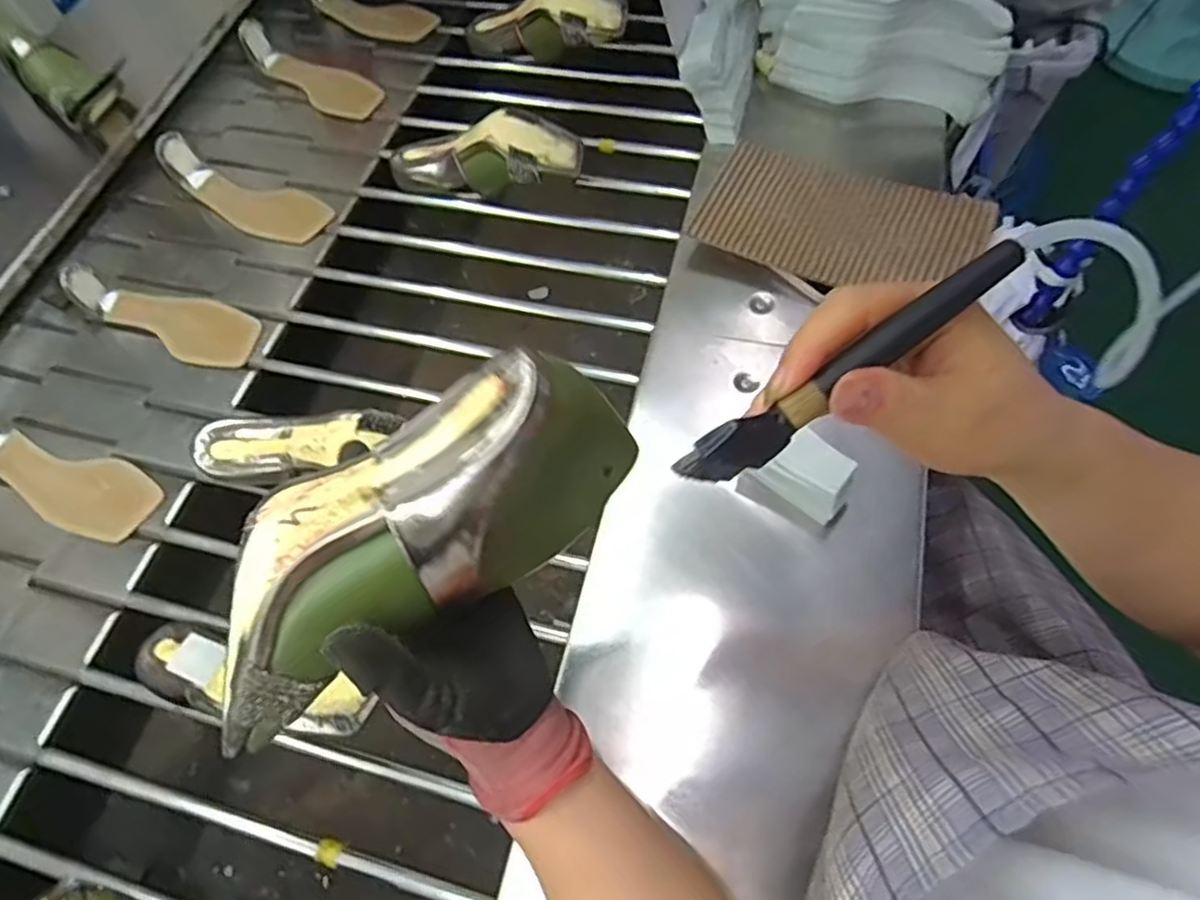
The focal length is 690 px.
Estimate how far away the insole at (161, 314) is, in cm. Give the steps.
Edges: (59, 284), (260, 337)
True span across the view: about 22.1 cm
Span in pixels = sqrt((260 - 59)^2 + (337 - 284)^2) = 208 px
Distance = focal length * true span / span in pixels = 690 * 22.1 / 208 = 73.3 cm
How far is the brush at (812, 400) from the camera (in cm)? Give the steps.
Edges: (689, 478), (1024, 259)
True span across the view: about 14.7 cm
Span in pixels = sqrt((1024 - 689)^2 + (478 - 259)^2) = 400 px
Distance = focal length * true span / span in pixels = 690 * 14.7 / 400 = 25.4 cm
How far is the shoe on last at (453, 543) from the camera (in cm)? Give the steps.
Edges: (223, 689), (626, 425)
True span across the view: about 21.2 cm
Span in pixels = sqrt((626 - 223)^2 + (689 - 425)^2) = 482 px
Distance = focal length * true span / span in pixels = 690 * 21.2 / 482 = 30.3 cm
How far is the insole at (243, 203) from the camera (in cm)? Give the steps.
Edges: (154, 149), (326, 227)
True span across the view: about 22.2 cm
Span in pixels = sqrt((326 - 154)^2 + (227 - 149)^2) = 189 px
Distance = focal length * true span / span in pixels = 690 * 22.2 / 189 = 81.0 cm
